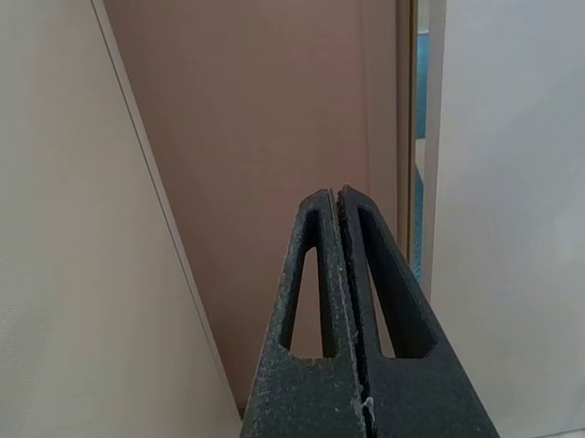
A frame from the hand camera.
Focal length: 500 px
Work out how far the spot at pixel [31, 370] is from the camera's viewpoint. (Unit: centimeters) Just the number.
26
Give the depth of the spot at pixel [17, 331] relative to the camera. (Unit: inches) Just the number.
10
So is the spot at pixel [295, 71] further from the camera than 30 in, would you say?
no
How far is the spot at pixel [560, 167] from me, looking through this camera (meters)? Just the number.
0.51
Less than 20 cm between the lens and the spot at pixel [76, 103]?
no
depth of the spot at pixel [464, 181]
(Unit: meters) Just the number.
0.51
